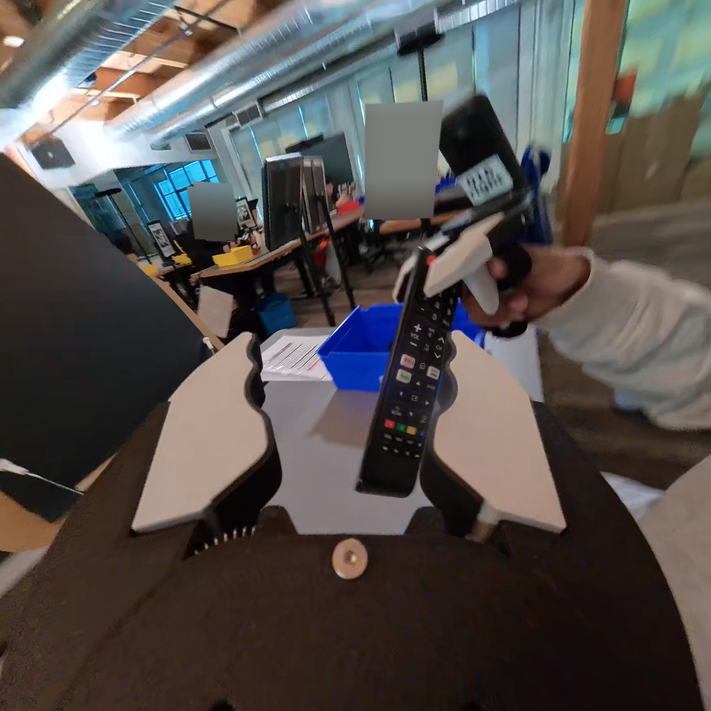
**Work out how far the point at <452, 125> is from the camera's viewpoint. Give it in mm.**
240 millimetres

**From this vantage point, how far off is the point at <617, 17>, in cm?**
175.5 centimetres

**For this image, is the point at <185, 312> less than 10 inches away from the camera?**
no

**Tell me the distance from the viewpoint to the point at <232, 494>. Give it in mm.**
64 millimetres

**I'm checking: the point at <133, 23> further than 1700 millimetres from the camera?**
yes

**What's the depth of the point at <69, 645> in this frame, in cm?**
4.4 centimetres

